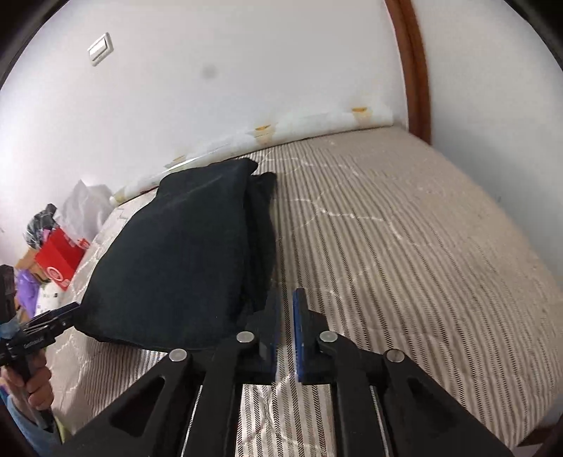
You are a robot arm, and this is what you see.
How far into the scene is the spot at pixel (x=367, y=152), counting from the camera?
348 mm
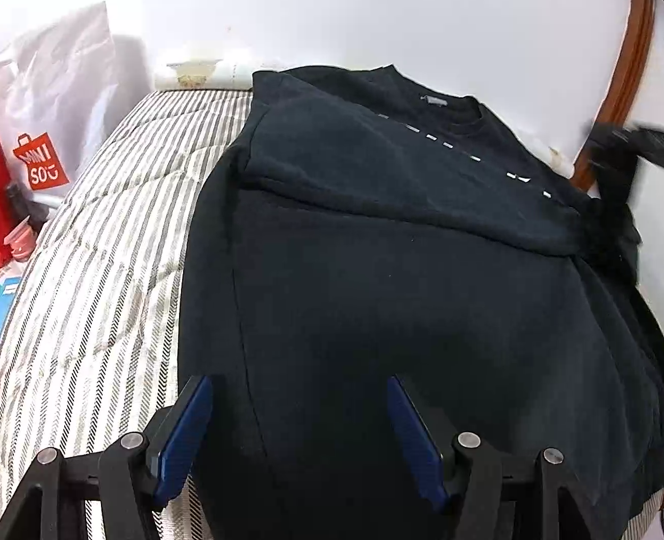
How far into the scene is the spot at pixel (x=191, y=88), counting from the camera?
346 mm
